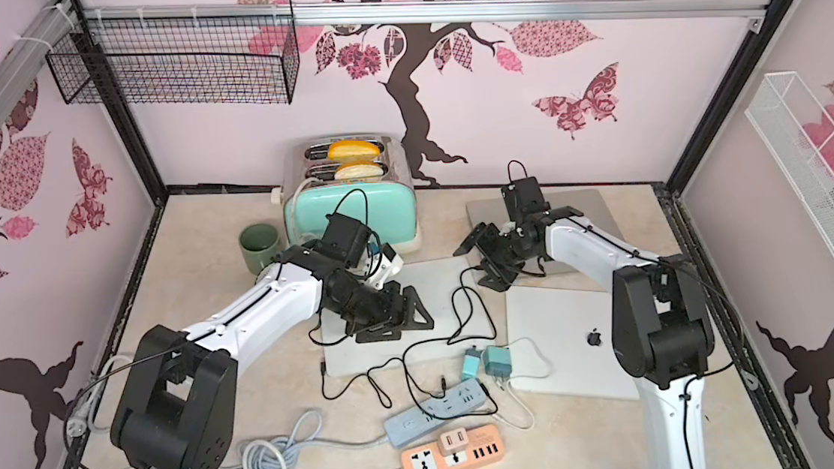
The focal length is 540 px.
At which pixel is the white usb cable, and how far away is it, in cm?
(551, 370), 92.5 cm
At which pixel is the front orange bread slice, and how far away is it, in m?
(346, 172), 0.996 m
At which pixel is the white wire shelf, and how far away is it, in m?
(821, 178), 0.857 m
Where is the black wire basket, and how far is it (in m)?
(239, 42), 0.952 m
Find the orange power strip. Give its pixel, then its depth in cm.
(422, 465), 82.5 cm
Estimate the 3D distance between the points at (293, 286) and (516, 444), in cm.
48.6
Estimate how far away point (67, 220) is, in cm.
94.6
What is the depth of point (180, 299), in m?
1.044
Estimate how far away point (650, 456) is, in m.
0.663
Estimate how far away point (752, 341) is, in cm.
103.6
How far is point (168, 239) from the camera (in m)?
1.151
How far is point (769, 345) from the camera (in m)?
0.991
